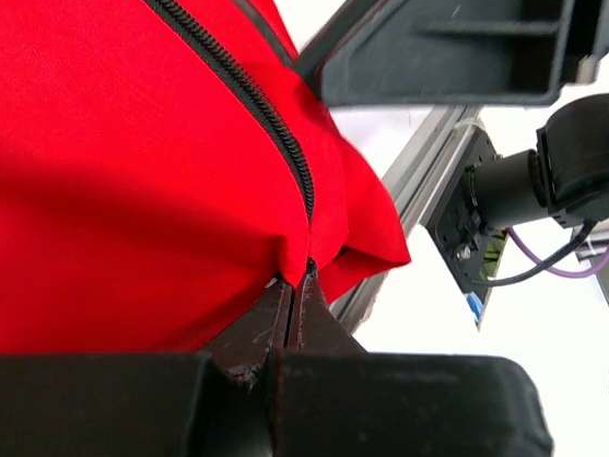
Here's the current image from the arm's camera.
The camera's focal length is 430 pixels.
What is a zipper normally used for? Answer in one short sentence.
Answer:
It is used to open and close an item such as a garment or bag.
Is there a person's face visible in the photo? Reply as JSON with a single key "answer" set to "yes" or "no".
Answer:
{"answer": "no"}
Measured from the camera, is pixel x=577, y=195 farther than pixel x=179, y=281? Answer yes or no.
Answer:
yes
Which is farther from the spot the photo was taken from, pixel x=405, y=7 or pixel x=332, y=401?
Answer:
pixel x=405, y=7
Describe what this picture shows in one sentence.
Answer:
A close-up from a gripper camera shows red fabric with a black zipper pinched between dark gripper fingers, with a metal rail and some black equipment with cables on a white surface behind it.
Compute the depth of the jacket @ x=105, y=168 in camera coordinates. No need to be exact.
Answer:
123 millimetres
